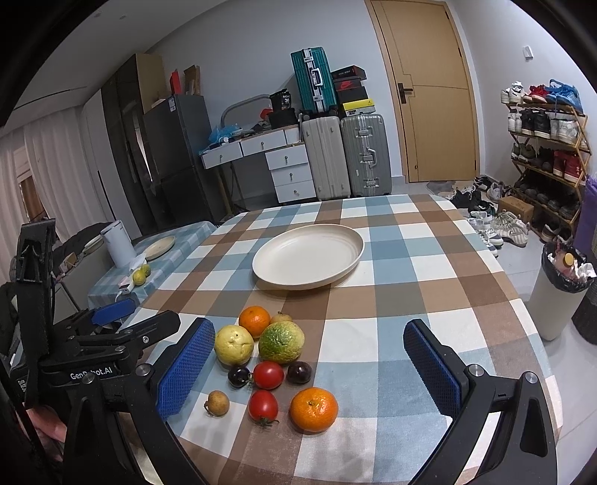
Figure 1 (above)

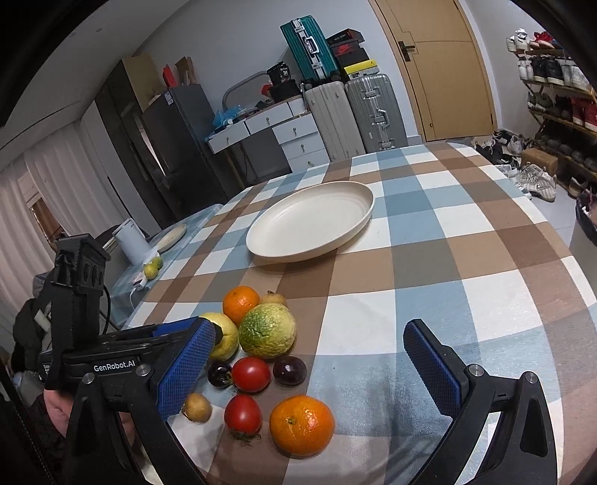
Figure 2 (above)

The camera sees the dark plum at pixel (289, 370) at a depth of 15.7 centimetres.
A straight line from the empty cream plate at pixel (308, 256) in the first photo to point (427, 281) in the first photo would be 21.8 centimetres long.
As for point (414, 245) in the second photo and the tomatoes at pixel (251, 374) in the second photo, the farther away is point (414, 245) in the second photo.
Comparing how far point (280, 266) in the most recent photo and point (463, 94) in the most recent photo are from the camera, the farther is point (463, 94) in the most recent photo.
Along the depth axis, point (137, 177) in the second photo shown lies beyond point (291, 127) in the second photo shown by 58.7 centimetres.
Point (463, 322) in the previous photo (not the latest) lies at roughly 23.0 centimetres from the camera.
